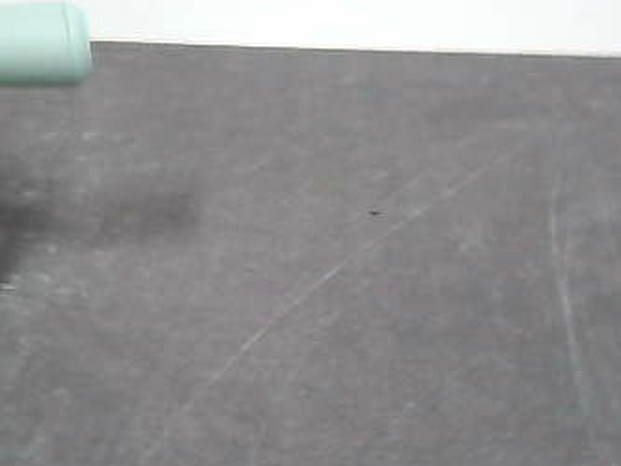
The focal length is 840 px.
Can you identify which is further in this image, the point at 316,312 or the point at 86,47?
the point at 316,312

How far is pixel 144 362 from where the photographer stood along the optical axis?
1.083 feet

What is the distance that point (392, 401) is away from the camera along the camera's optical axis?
12.61 inches

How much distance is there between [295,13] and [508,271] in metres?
0.356

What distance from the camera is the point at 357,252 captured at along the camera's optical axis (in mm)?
418

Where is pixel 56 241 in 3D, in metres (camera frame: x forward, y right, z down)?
(0.410, -0.126, 0.004)

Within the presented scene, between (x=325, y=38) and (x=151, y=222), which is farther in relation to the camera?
(x=325, y=38)

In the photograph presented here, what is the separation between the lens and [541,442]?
30.6cm

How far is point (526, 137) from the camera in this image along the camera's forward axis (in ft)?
1.849

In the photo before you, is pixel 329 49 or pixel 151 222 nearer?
pixel 151 222

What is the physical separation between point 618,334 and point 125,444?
0.216m

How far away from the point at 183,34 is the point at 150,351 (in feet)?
1.365

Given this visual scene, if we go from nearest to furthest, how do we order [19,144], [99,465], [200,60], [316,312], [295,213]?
1. [99,465]
2. [316,312]
3. [295,213]
4. [19,144]
5. [200,60]

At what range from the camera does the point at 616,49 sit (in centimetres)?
71.9

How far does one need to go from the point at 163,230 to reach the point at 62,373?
12.3 cm

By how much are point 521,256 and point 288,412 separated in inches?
6.75

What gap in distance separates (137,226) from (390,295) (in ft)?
0.444

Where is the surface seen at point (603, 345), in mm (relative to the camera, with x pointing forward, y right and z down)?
(364, 123, 48)

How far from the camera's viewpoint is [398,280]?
399 millimetres

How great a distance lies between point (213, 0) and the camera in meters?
0.684

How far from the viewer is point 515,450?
30.2 centimetres

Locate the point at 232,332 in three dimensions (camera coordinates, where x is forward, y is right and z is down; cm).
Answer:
(35.1, -3.3, 4.2)

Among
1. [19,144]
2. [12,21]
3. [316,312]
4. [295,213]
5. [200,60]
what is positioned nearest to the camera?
[12,21]
